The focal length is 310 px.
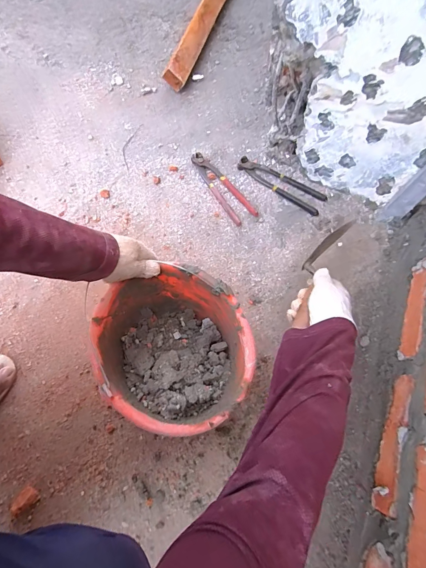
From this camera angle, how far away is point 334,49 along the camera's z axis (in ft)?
1.626

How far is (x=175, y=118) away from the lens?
827 millimetres

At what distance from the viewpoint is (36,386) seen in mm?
552

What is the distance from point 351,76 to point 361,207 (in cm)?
28.4

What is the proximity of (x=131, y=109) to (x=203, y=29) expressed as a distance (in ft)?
1.051

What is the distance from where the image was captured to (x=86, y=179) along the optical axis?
741 millimetres

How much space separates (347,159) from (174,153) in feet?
1.306

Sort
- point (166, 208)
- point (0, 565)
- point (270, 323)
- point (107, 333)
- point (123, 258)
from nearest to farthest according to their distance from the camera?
point (0, 565) → point (123, 258) → point (107, 333) → point (270, 323) → point (166, 208)

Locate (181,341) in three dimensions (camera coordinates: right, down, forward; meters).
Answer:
(-0.059, 0.102, 0.545)

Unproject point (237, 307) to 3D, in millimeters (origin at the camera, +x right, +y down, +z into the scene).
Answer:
(32, 35, 461)

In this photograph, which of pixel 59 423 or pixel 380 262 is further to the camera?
pixel 380 262

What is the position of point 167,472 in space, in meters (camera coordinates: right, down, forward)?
(-0.081, 0.320, 0.518)

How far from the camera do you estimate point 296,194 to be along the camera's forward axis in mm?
735

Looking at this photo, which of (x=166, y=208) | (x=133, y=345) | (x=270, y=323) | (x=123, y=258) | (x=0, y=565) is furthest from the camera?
(x=166, y=208)

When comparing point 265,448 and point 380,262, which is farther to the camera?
point 380,262

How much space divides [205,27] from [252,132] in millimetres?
392

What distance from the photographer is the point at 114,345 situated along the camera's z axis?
1.584 feet

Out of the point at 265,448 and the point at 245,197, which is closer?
the point at 265,448

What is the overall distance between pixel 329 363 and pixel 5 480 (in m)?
0.565

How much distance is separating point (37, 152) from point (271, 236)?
25.14 inches

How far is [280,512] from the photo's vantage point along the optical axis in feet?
0.785

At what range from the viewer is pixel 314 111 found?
59.2cm

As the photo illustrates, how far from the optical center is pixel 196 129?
0.810 m
